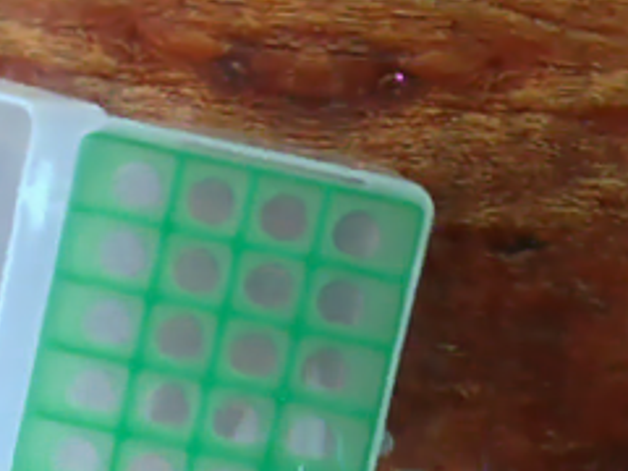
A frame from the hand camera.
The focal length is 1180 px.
- true distance the point at (124,218) to the point at (228,365): 4.2 cm
- the point at (501,464)-the point at (239,236) closer to camera: the point at (239,236)
- the point at (524,312) depth (from camera): 41.1 cm
- Distance (the point at (239,236), the point at (433,409)): 16.2 cm
